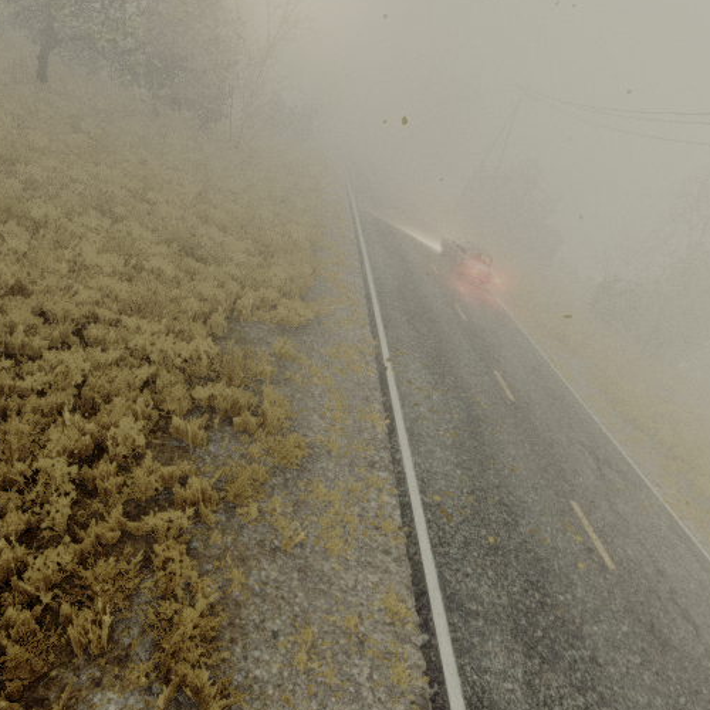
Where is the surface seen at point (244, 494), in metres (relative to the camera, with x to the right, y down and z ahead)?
(-1.37, 1.74, 5.51)

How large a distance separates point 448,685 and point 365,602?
1199 millimetres

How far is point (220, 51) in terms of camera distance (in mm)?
23729

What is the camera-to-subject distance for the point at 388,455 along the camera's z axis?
314 inches

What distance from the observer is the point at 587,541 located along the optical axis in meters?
7.92

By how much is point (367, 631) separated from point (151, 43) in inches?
1093

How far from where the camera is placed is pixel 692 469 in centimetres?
1462

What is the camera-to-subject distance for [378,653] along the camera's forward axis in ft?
15.6

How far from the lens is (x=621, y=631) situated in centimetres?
640

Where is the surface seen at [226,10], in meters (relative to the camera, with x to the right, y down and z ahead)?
(-6.33, -16.83, 23.07)

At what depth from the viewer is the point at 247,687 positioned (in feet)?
13.3

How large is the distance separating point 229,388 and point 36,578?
399 cm

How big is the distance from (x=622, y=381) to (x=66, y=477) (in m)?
20.1

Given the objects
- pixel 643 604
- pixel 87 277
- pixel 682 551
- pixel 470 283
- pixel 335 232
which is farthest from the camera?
pixel 470 283

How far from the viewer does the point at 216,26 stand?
76.7 feet

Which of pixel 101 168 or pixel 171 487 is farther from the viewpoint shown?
pixel 101 168

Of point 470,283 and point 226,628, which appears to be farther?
point 470,283

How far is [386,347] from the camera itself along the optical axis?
459 inches

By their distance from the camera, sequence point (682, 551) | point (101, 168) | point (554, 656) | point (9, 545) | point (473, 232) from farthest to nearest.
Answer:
1. point (473, 232)
2. point (101, 168)
3. point (682, 551)
4. point (554, 656)
5. point (9, 545)

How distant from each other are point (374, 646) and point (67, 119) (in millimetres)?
18708
